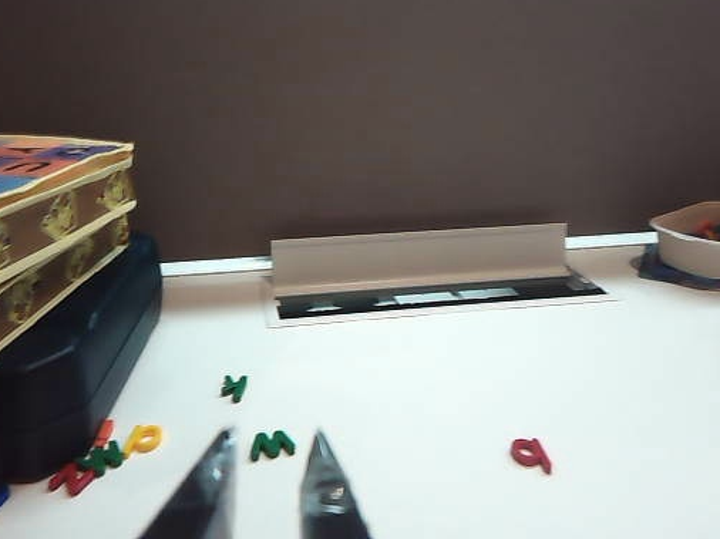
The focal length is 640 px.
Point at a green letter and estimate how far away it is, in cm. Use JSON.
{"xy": [272, 443], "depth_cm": 47.4}
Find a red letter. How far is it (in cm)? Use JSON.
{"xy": [531, 455], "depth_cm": 46.2}
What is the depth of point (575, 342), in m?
0.622
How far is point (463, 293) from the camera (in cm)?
72.8
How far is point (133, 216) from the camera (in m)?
0.736
